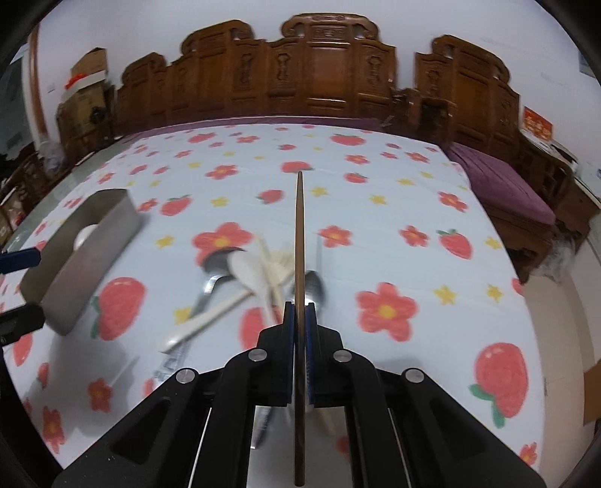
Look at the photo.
1. Find the difference in distance from the camera, the point at [209, 203] versus the point at [173, 339].
A: 13.3 centimeters
B: 20.7 centimeters
A
2. For the log: distance between the point at [403, 308] and the point at [173, 339]?
A: 35.2 centimeters
B: 113.5 centimeters
C: 19.6 centimeters
D: 63.2 centimeters
C
3. Find the distance between the point at [344, 297] and the camera.
A: 9.8 centimeters
B: 19.1 centimeters
C: 37.4 centimeters
B
4. What distance is the point at [205, 125] from the camera at?
A: 214.2 centimeters
B: 105.4 centimeters
C: 51.9 centimeters
B
5. Can you tell how far the point at [403, 308] is from the camera?
A: 18.1 centimeters
B: 34.5 centimeters
A
6. Between the point at [258, 77] and the point at [270, 227], which is nearer the lens?
A: the point at [270, 227]
B: the point at [258, 77]
A
7. Q: distance between the point at [258, 77] and the point at [205, 125]?
A: 19.1 centimeters
B: 4.4 centimeters
C: 40.0 centimeters
D: 9.2 centimeters
C
